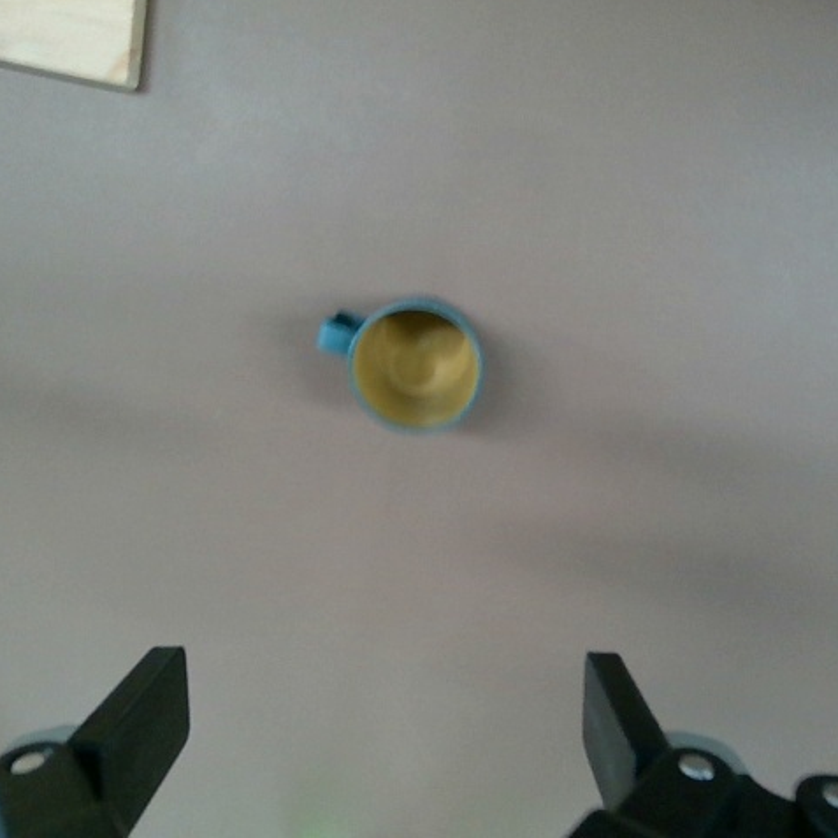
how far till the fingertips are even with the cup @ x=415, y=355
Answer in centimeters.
36.2

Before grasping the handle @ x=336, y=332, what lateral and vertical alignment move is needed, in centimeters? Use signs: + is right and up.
(-5.0, 8.3)

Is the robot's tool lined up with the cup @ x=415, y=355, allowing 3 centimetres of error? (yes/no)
No.

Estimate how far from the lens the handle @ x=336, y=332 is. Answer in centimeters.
43.1

